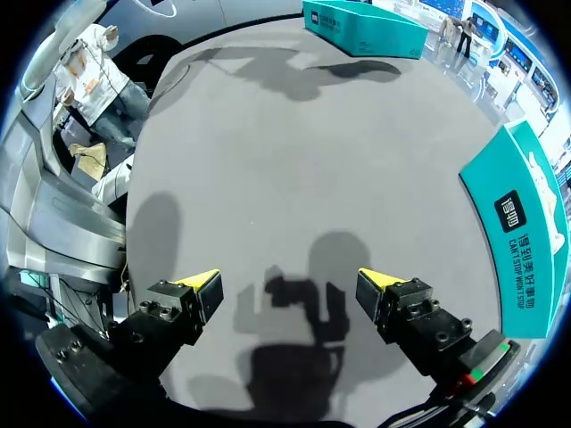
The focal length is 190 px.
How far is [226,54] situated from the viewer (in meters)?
0.463

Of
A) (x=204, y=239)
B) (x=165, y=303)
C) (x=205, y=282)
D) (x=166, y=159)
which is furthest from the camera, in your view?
(x=166, y=159)

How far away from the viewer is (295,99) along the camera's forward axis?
32.3 cm

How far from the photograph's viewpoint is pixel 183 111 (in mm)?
357

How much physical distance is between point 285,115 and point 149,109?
0.446 metres

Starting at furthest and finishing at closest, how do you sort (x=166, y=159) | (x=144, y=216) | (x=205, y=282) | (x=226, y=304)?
(x=166, y=159), (x=144, y=216), (x=226, y=304), (x=205, y=282)

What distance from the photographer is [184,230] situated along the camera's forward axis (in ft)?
0.810

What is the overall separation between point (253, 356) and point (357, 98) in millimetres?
456

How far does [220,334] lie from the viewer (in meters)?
0.189

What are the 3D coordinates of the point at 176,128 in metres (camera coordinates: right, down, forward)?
(-0.247, -0.167, 0.334)

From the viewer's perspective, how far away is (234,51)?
18.44 inches

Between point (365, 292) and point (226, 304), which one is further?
point (226, 304)

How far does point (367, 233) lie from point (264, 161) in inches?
6.90

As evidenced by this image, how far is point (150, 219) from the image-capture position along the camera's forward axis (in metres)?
0.260

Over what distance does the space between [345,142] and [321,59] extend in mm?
308

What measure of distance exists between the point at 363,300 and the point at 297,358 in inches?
5.62

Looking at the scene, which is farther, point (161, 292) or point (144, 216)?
point (144, 216)

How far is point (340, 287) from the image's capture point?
20.1cm

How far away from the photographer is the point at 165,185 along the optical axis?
0.921ft

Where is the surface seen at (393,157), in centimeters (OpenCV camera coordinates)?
(16.2, -7.5, 25.7)

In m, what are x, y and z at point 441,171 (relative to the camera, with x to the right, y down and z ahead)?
(0.255, -0.057, 0.240)

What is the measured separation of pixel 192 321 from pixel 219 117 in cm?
35.9

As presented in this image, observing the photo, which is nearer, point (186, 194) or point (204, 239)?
point (204, 239)
